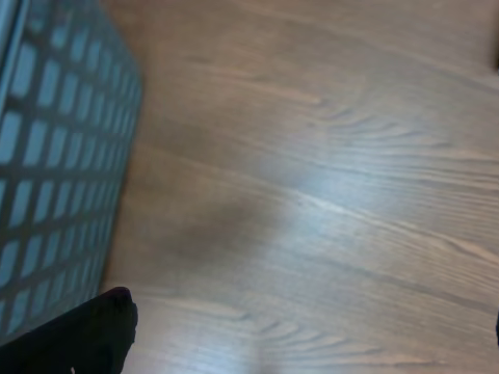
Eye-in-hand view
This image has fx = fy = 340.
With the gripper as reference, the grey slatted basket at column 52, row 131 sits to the left.
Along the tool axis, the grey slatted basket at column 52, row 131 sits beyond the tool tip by 134 millimetres.
